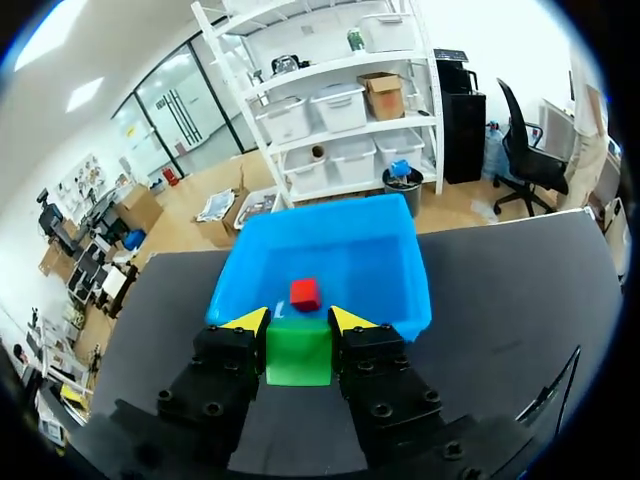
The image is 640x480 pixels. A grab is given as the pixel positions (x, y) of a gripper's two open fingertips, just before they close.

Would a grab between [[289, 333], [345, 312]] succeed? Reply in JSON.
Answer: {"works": false, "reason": "misses"}

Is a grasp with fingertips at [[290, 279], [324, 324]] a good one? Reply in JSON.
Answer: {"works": true}

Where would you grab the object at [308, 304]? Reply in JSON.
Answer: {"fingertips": [[288, 301], [329, 295]]}

